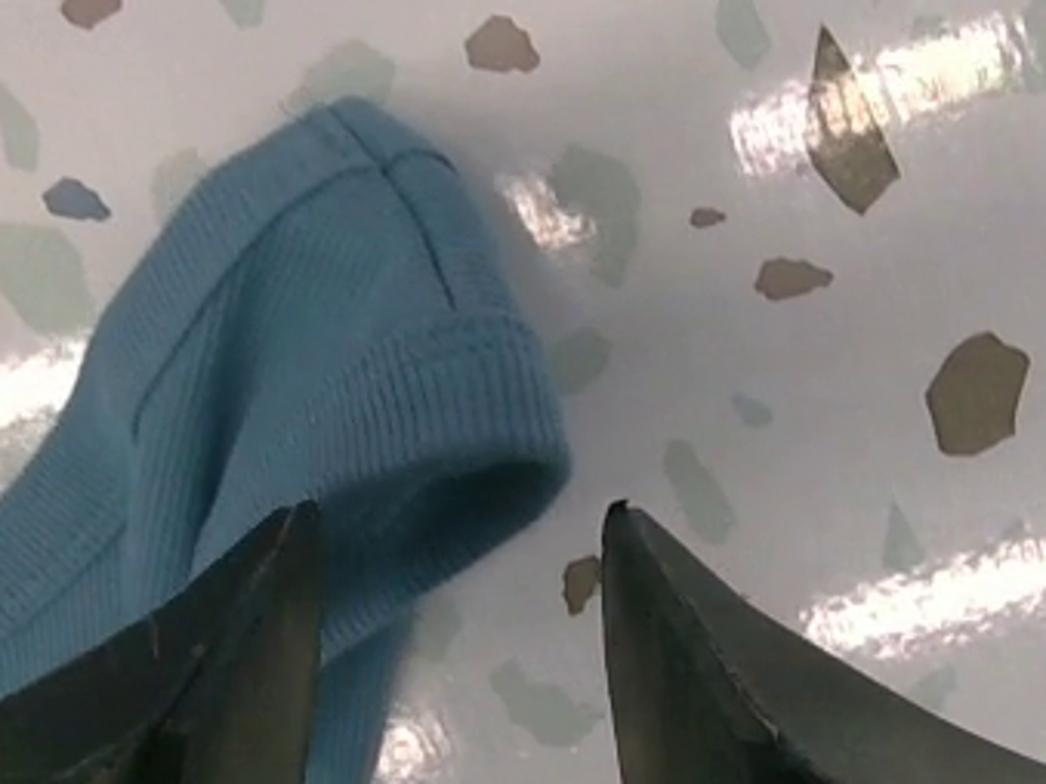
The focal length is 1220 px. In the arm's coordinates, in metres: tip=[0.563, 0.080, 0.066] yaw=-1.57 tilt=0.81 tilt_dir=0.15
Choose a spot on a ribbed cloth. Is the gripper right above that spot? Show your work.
Ribbed cloth: at (316, 334)
Going straight down, the gripper lands at: (492, 496)
Offset right in the image ≈ -0.026 m
Offset up in the image ≈ 0.024 m
Image right, in the arm's axes = (cos(yaw), sin(yaw)) = (cos(-1.57), sin(-1.57)) = (0.001, -1.000)
Image up, in the arm's axes = (-sin(yaw), cos(yaw)) = (1.000, 0.001)
Move = offset right × image right + offset up × image up = -0.026 × (0.001, -1.000) + 0.024 × (1.000, 0.001) = (0.024, 0.026) m
New position = tip + move = (0.563, 0.080) + (0.024, 0.026) = (0.587, 0.106) m
Distance to move = √(0.024² + 0.026²) = 0.035 m
Lined up (within 0.02 m)? 0.035 ≥ 0.02, so no
